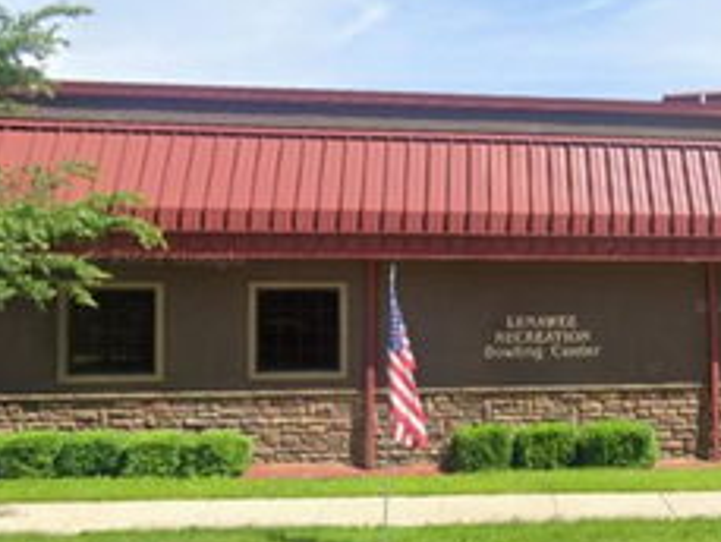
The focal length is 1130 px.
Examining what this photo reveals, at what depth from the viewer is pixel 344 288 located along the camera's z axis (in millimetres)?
14067

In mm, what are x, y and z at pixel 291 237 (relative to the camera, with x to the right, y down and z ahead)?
(-700, -360, 13087)

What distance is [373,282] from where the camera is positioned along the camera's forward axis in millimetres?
13622

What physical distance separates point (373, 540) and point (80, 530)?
2.50 meters

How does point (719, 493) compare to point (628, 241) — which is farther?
point (628, 241)

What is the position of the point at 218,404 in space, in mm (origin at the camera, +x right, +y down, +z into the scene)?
(-1594, 1601, 13918)

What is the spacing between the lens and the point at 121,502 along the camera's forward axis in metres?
11.2

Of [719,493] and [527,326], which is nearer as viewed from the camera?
[719,493]

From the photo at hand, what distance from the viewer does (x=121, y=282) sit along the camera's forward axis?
46.5ft

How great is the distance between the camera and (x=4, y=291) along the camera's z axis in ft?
31.5

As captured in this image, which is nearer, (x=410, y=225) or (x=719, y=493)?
(x=719, y=493)

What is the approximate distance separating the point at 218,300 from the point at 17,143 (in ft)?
9.27

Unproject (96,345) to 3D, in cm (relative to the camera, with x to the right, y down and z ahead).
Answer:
(-303, 90, 1428)

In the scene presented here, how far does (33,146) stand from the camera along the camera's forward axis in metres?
13.9

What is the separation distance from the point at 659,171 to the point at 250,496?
6.26 metres

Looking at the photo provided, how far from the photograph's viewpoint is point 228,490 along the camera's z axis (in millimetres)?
11625

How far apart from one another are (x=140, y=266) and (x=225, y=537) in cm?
554

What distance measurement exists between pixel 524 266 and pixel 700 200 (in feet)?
7.59

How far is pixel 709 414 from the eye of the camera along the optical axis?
1349 centimetres

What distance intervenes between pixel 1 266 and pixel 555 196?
6317mm

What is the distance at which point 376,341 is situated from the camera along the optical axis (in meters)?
13.7
